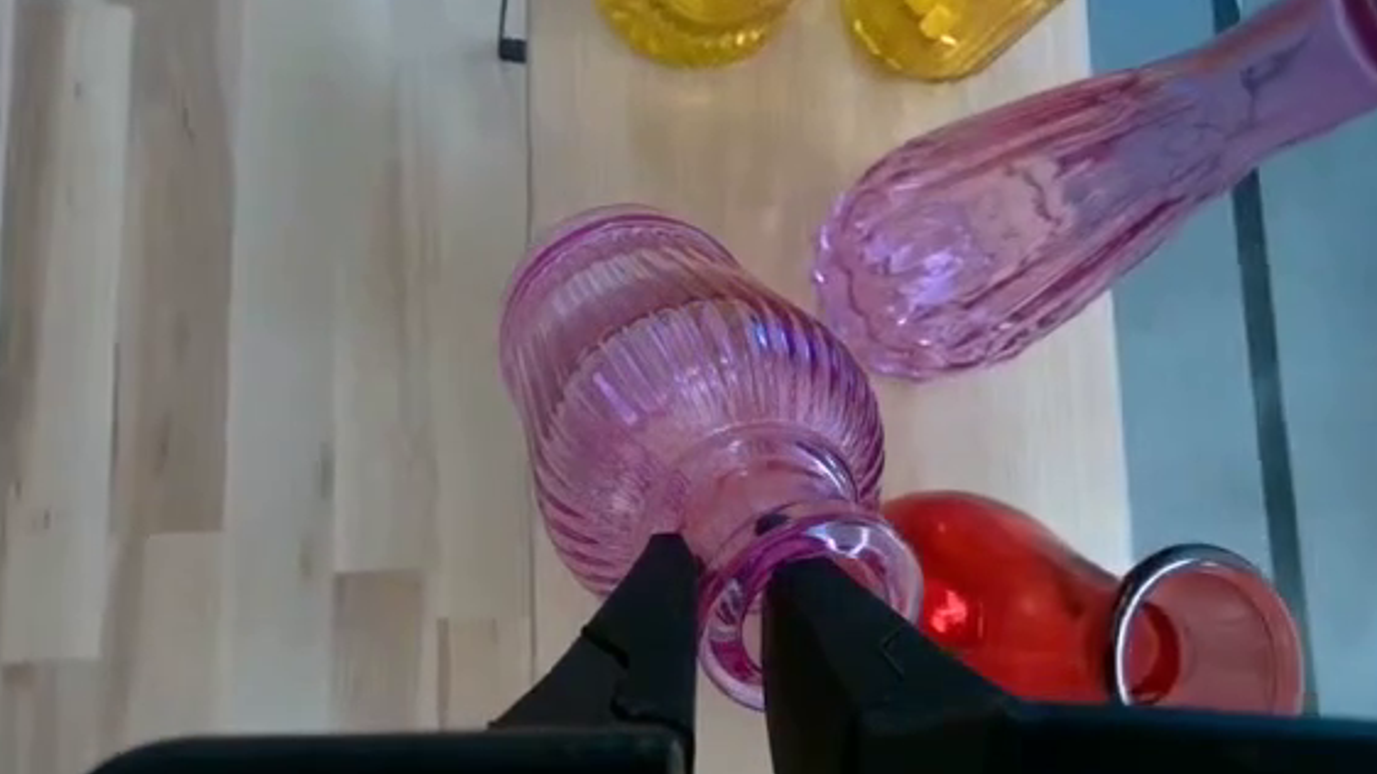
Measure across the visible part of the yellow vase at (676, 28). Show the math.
Actual size ~ 4.7 cm
Edge pixels: (613, 28), (773, 28)
Size in the image = 773 - 613 = 160 px
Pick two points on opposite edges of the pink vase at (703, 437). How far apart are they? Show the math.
Actual size ~ 5.5 cm
Edge pixels: (549, 532), (846, 351)
Size in the image = sqrt((846 - 549)**2 + (532 - 351)**2) = 348 px
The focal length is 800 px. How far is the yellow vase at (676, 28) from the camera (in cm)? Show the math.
Depth = focal length * actual size / size in the image = 800 * 4.7 / 160 = 23.5 cm
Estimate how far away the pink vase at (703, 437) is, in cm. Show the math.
Depth = focal length * actual size / size in the image = 800 * 5.5 / 348 = 12.6 cm
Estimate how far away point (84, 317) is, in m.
0.328
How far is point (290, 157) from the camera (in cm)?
35.5
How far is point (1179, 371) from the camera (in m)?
1.501
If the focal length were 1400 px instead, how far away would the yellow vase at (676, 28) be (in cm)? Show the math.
Depth = focal length * actual size / size in the image = 1400 * 4.7 / 160 = 41.1 cm
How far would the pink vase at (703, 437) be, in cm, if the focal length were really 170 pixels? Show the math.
Depth = focal length * actual size / size in the image = 170 * 5.5 / 348 = 2.7 cm
